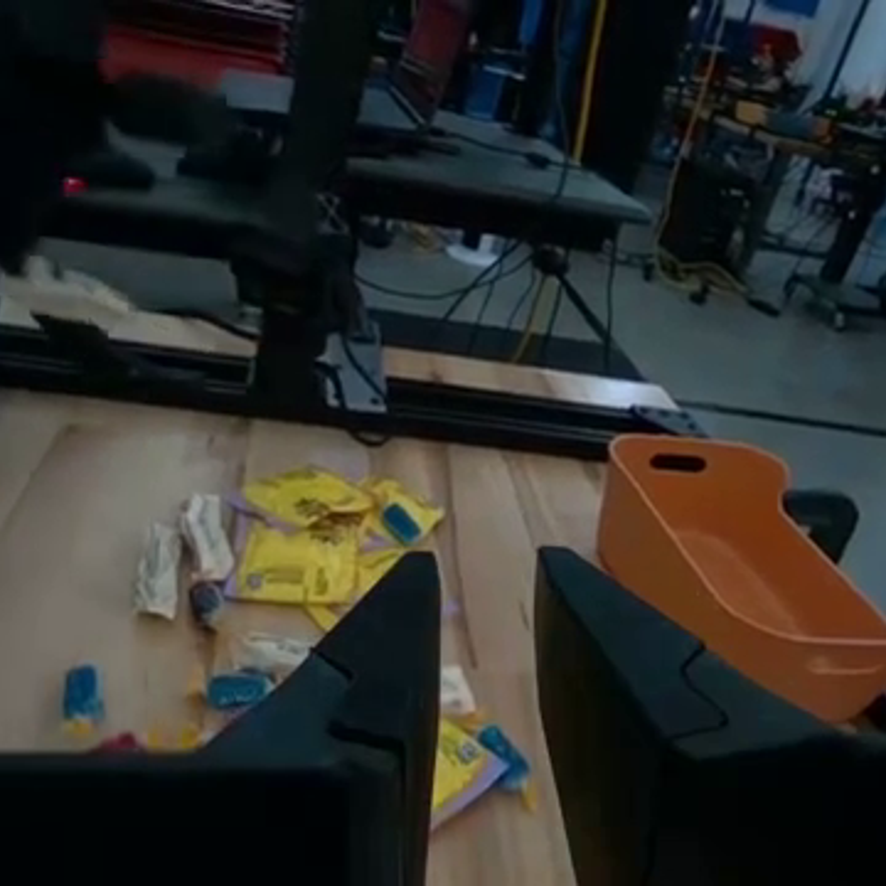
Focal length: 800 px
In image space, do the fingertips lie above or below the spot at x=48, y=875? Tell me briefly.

In the picture, the fingertips are above the spot at x=48, y=875.

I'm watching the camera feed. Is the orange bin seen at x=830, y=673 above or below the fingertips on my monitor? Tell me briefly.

In the frame, the orange bin seen at x=830, y=673 is below the fingertips.

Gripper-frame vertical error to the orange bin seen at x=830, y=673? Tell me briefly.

20.2 cm down in the wrist view.

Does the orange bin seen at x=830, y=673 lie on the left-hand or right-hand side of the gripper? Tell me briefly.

Right for the orange bin seen at x=830, y=673.

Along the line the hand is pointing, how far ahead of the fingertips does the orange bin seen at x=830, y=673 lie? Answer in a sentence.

I'd say 25.4 cm.

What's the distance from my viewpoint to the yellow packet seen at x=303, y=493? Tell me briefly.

54.1 cm.

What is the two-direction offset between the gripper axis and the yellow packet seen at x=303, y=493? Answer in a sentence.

You'd move 7.0 cm left and 16.4 cm down.

